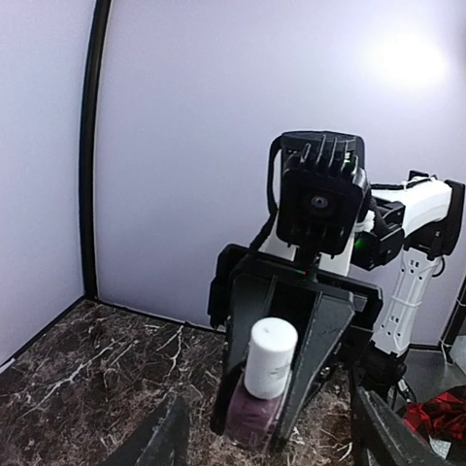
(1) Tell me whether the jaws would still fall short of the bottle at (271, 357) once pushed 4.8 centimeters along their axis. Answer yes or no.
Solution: No.
